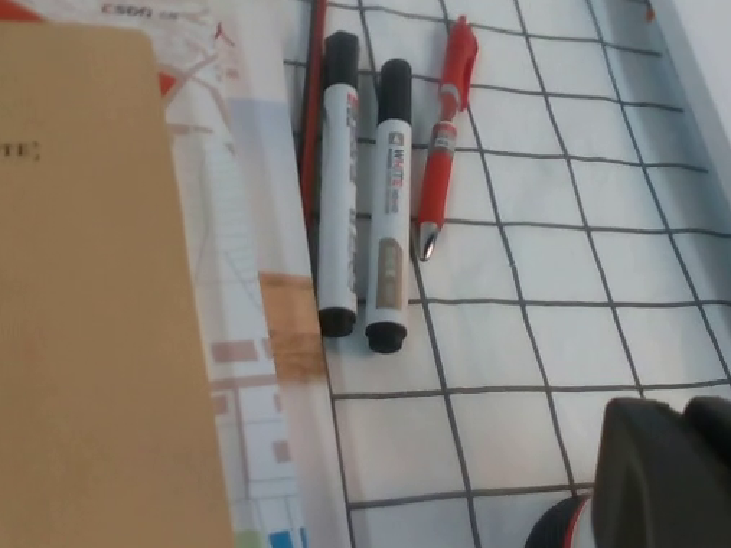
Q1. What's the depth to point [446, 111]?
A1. about 401 millimetres

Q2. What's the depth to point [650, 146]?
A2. about 457 millimetres

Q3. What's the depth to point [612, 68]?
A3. about 476 millimetres

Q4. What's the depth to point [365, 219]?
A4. about 363 millimetres

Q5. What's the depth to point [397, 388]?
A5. about 330 millimetres

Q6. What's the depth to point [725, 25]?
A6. about 481 millimetres

